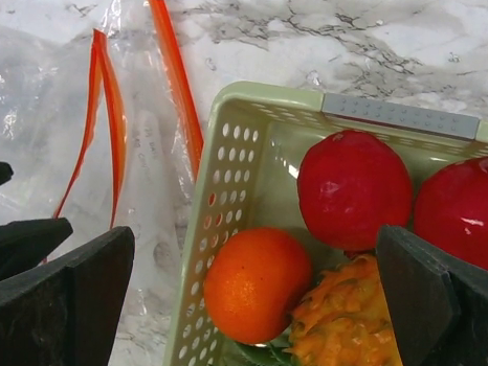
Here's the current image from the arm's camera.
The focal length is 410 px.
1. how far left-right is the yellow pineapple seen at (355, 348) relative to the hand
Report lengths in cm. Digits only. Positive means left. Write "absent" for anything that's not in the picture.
-4.9
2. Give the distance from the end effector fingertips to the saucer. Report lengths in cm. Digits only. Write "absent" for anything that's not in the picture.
absent
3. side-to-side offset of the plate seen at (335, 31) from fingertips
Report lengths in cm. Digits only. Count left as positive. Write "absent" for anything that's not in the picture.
absent
